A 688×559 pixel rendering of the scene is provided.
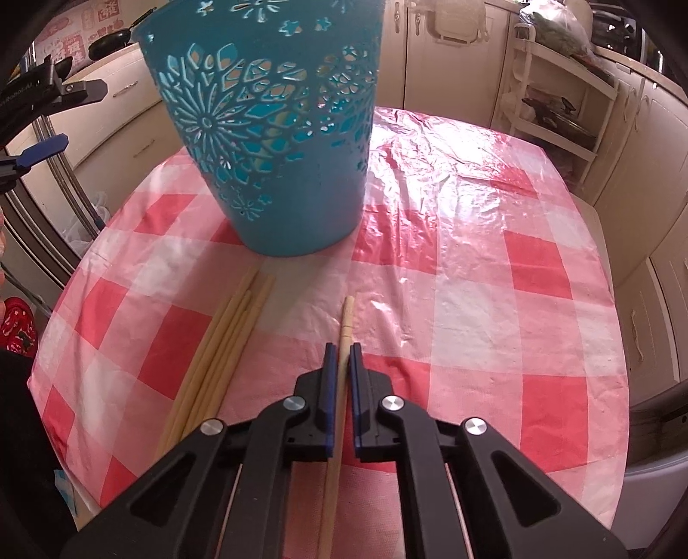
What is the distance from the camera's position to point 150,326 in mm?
140

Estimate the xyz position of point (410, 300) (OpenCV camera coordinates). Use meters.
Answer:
(0.037, 0.007, 0.145)

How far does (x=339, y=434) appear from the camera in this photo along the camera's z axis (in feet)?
0.346

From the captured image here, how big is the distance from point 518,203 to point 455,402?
7.29 inches

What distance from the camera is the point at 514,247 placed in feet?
0.537

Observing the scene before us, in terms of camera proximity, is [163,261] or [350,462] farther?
[163,261]

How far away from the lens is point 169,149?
39.71 inches

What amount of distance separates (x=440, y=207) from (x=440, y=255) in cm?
5.0

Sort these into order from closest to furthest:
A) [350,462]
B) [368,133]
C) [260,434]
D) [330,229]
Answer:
[260,434] < [350,462] < [368,133] < [330,229]

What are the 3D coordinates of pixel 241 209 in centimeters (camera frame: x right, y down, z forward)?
(-5.6, -4.3, 13.2)

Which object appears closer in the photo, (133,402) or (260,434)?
(260,434)

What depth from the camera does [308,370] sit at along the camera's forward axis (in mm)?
126

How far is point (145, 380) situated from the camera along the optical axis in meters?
0.119

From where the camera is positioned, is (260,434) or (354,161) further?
(354,161)

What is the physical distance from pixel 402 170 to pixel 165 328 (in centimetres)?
22.5

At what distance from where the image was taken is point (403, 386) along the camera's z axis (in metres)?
0.118

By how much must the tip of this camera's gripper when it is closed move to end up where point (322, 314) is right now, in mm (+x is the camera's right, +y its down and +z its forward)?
(-13, -22, 14)

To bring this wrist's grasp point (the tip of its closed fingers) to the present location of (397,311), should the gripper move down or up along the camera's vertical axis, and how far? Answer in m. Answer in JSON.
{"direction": "up", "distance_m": 0.024}

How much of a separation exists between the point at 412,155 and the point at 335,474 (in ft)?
0.855

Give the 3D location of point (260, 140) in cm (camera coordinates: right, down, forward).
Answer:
(-3.4, -6.1, 9.3)

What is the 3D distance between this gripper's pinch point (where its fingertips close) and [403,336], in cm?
3.2

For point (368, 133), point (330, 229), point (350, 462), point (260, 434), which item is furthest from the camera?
point (330, 229)

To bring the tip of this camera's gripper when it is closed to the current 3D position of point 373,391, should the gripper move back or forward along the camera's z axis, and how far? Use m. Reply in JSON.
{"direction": "back", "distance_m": 0.041}

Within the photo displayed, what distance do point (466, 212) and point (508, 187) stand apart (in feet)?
0.244

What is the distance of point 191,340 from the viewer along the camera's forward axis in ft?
0.444

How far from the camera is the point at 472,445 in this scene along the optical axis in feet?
0.185

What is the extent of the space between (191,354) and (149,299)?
63 millimetres
